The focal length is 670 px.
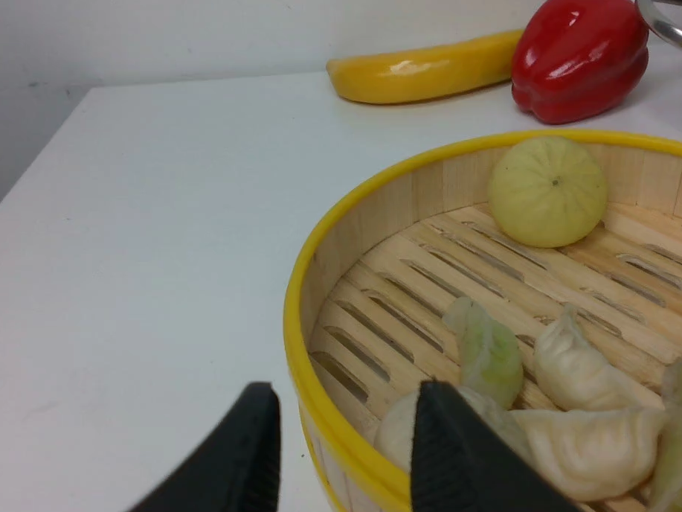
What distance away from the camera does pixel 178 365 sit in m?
0.319

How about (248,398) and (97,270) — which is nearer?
(248,398)

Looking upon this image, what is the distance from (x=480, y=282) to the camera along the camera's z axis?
0.314 meters

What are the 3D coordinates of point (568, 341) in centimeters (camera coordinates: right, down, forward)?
(8.6, 3.2, 25.7)

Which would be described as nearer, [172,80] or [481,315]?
[481,315]

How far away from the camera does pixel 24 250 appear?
0.403m

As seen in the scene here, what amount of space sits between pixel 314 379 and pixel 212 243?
178 mm

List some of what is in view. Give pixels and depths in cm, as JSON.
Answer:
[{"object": "steamer basket", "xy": [634, 277], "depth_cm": 30.5}]

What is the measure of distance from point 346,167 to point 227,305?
0.138 metres

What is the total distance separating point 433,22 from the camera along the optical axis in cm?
51.7

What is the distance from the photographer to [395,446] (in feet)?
0.696

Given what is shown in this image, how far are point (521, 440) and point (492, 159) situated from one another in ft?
0.552

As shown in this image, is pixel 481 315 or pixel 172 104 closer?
pixel 481 315

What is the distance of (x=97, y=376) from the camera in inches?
12.53

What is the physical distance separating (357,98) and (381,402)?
28.6 centimetres

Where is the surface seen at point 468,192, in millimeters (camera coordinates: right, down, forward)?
(68, -34, 357)

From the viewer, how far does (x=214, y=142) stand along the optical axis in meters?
0.478

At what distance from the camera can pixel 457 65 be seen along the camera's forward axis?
475 mm
